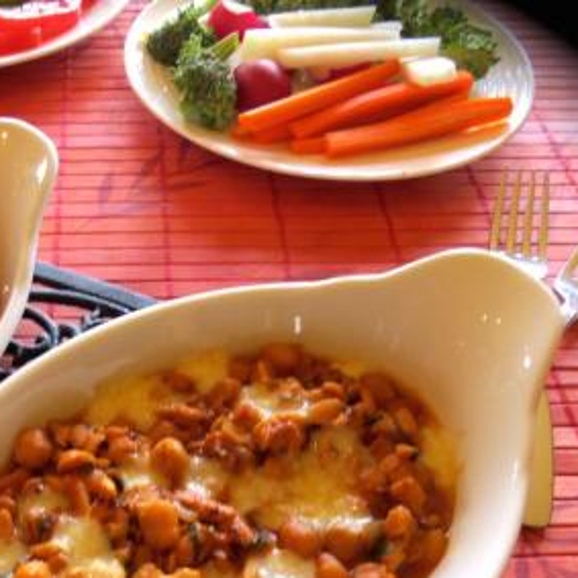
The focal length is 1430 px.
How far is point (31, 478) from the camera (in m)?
0.503
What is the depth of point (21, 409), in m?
0.510
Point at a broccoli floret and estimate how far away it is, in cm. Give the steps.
Pixel: (207, 82)
Opposite edges: (205, 37), (209, 127)
Size in the image = sqrt((209 - 205)**2 + (127 - 37)**2) = 90 px
True size ~ 4.4 cm
Depth = focal length * true size / size in the image = 1430 * 4.4 / 90 = 69.9 cm
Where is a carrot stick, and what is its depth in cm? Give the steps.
Pixel: (417, 125)
Opposite edges: (325, 148), (511, 103)
Size in the image = sqrt((511 - 325)**2 + (148 - 103)**2) = 191 px
True size ~ 9.3 cm
Depth = focal length * true size / size in the image = 1430 * 9.3 / 191 = 69.6 cm
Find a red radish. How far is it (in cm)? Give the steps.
Pixel: (260, 82)
Opposite edges: (237, 90), (291, 76)
Size in the image = sqrt((291 - 237)**2 + (90 - 76)**2) = 56 px
True size ~ 2.7 cm
Depth = focal length * true size / size in the image = 1430 * 2.7 / 56 = 68.9 cm
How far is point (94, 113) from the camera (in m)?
0.743
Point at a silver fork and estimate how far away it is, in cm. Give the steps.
Pixel: (523, 221)
Opposite edges: (519, 172), (532, 274)
Size in the image = sqrt((532 - 519)**2 + (274 - 172)**2) = 103 px
True size ~ 4.7 cm
Depth = focal length * true size / size in the image = 1430 * 4.7 / 103 = 65.3 cm
